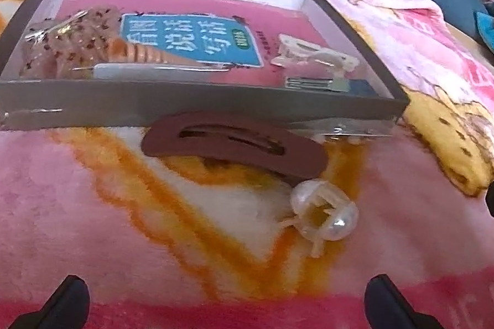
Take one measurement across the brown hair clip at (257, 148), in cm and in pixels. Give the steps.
Physical size ~ 10.9 cm
Edges: (149, 127), (327, 163)
Size in pixels = sqrt((327 - 149)**2 + (163 - 127)**2) = 182 px
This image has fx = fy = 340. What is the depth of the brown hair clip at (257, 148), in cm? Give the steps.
Depth = focal length * physical size / size in pixels = 340 * 10.9 / 182 = 20.4 cm
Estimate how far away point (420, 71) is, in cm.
36.4
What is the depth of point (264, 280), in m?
0.16
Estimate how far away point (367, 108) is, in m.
0.23
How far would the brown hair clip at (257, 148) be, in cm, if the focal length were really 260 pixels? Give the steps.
Depth = focal length * physical size / size in pixels = 260 * 10.9 / 182 = 15.6 cm
